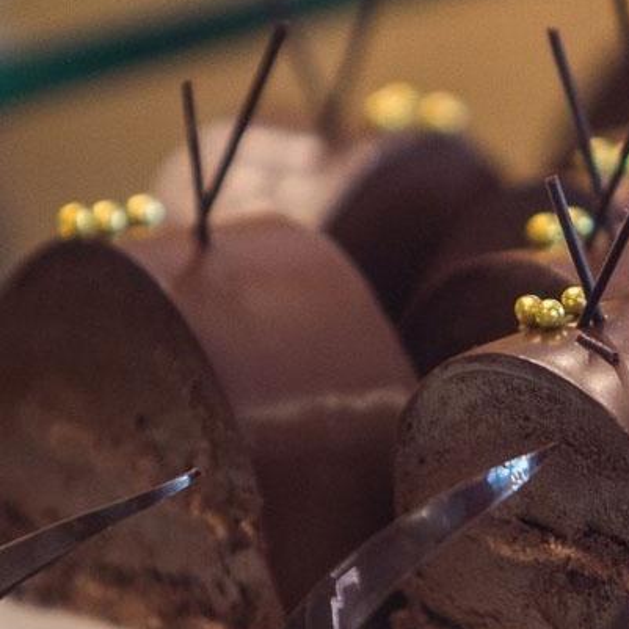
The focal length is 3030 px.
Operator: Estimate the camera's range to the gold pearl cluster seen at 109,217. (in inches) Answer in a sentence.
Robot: The camera is 26.0 in from the gold pearl cluster seen at 109,217.
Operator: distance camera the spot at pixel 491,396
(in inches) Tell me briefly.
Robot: About 22.8 in from the camera.
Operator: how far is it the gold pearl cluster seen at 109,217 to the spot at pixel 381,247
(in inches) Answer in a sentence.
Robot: It's about 5.6 in.
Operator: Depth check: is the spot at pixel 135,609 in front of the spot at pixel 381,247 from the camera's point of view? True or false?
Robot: True.
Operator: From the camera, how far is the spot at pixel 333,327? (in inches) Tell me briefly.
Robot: Estimated at 25.6 in.
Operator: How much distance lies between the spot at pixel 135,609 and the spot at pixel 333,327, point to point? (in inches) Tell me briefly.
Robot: Just about 3.1 in.
